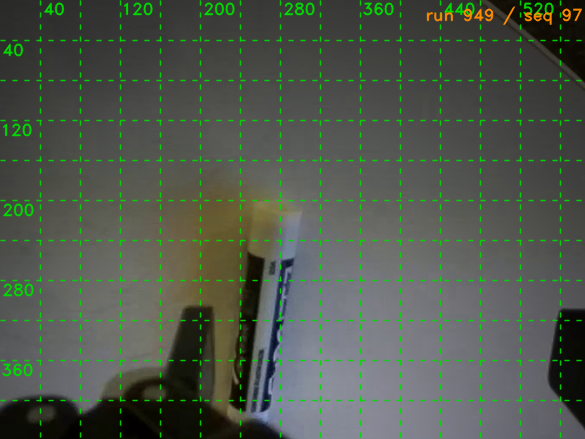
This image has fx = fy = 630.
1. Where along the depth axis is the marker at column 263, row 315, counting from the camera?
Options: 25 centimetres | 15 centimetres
25 centimetres
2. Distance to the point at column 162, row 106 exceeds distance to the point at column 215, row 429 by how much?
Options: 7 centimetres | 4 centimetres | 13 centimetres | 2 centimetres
13 centimetres
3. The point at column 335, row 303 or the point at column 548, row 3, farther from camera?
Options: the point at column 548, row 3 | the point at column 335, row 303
the point at column 548, row 3
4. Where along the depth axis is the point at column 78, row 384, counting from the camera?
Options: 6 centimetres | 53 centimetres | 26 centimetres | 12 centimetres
26 centimetres
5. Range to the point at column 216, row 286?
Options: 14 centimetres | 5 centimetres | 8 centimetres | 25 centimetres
25 centimetres
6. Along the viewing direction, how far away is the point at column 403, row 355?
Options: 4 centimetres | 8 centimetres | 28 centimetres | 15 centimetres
28 centimetres
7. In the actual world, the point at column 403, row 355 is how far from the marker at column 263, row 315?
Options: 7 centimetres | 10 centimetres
7 centimetres
